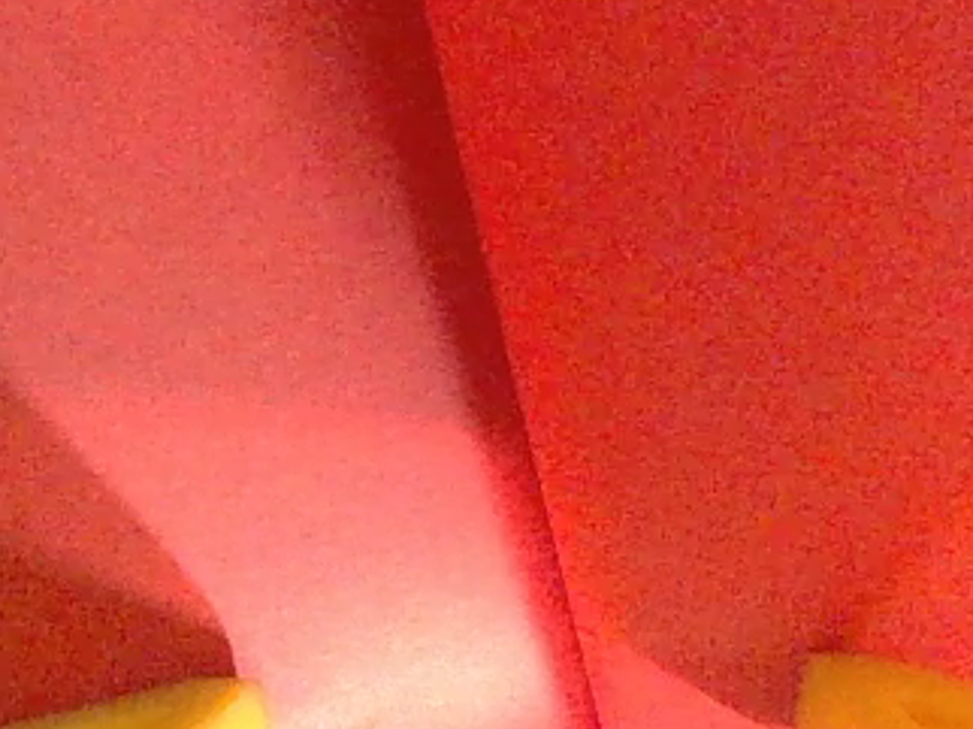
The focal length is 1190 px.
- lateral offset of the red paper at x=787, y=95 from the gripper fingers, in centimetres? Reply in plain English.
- That's 1.7 cm to the right.
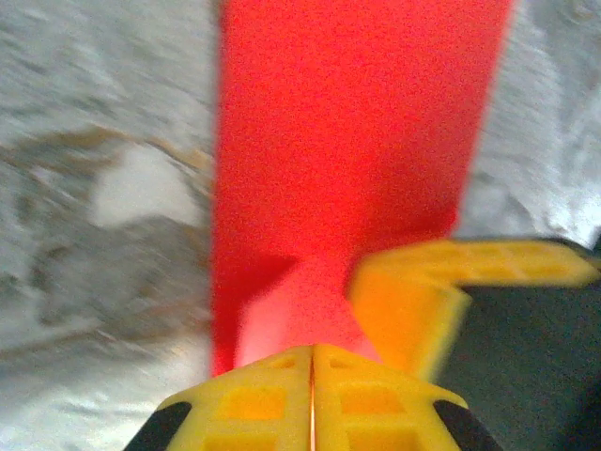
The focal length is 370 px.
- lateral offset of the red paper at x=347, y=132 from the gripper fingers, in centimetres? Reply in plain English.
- That's 1.0 cm to the right.
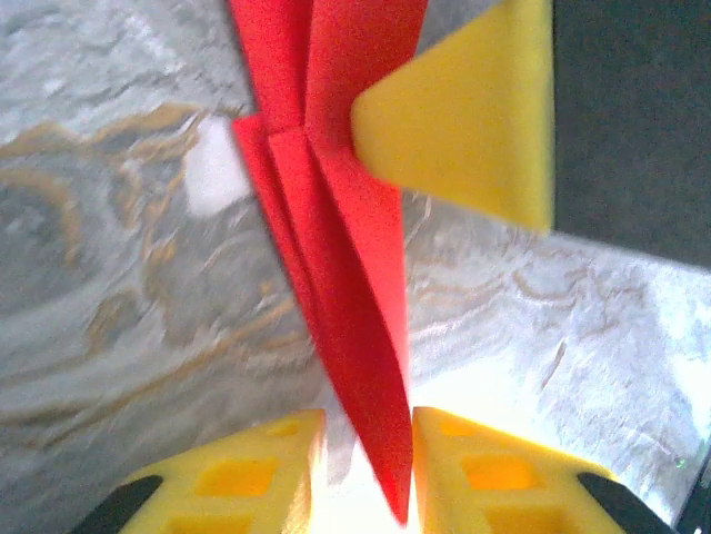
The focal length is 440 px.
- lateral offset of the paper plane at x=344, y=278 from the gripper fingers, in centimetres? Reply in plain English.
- That's 0.5 cm to the left.
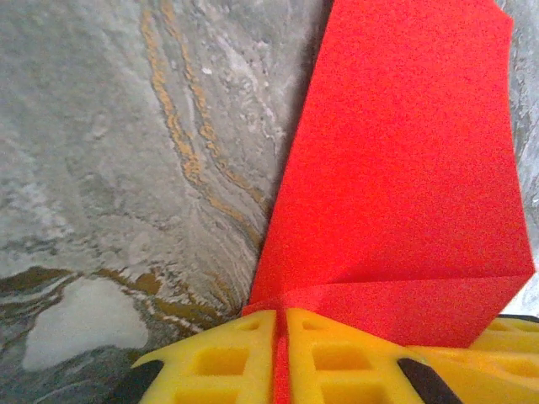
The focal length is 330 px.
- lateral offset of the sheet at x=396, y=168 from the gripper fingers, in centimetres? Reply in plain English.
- That's 3.7 cm to the right.
